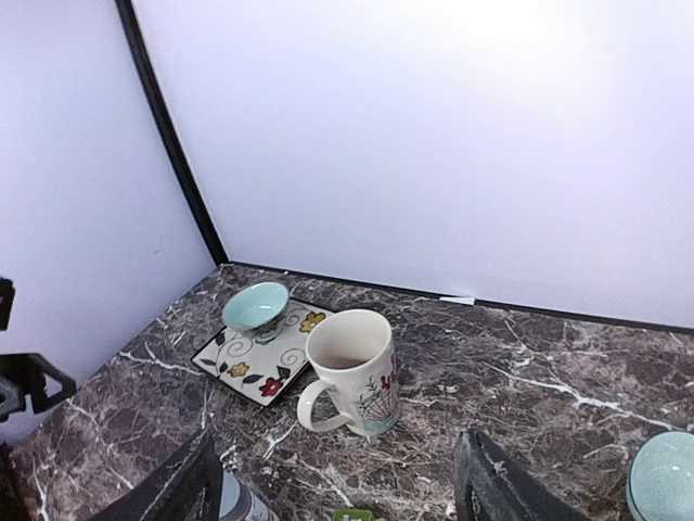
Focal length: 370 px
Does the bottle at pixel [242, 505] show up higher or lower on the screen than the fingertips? The bottle at pixel [242, 505] is lower in the photo.
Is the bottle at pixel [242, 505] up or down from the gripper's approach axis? You'd move down.
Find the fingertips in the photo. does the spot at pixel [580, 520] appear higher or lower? The spot at pixel [580, 520] is lower in the photo.
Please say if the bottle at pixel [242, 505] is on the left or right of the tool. Left, I think.
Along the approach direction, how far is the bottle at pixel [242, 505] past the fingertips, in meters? It's 0.095 m.
